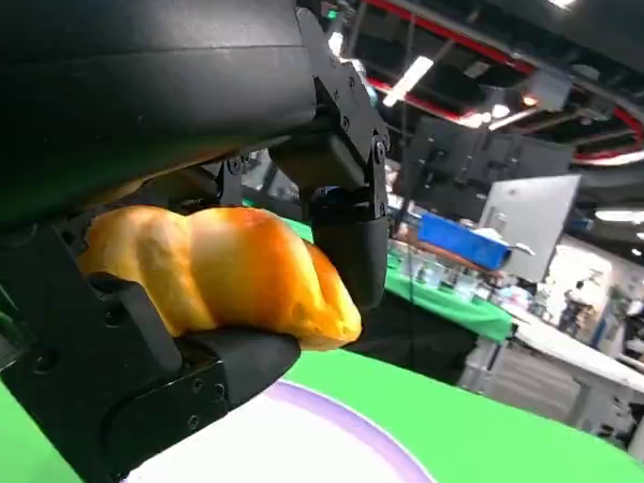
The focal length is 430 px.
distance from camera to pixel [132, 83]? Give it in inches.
2.4 inches, roughly.
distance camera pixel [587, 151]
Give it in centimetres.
Approximately 523.6 centimetres.
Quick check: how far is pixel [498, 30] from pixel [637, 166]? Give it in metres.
Somewhere around 2.541 metres.
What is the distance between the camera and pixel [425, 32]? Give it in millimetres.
Approximately 4757 millimetres.
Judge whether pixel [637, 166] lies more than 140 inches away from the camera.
Yes.
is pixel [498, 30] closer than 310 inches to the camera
Yes.
